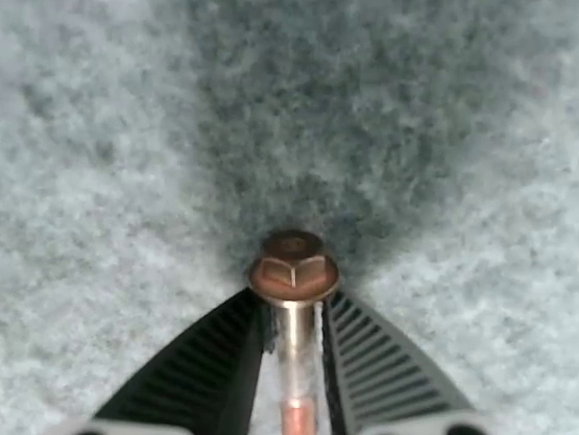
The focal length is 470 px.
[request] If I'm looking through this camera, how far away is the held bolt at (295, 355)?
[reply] approximately 12 centimeters
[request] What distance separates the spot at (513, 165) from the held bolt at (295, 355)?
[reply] approximately 8 centimeters
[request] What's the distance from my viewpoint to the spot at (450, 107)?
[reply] approximately 12 centimeters
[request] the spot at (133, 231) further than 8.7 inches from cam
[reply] no
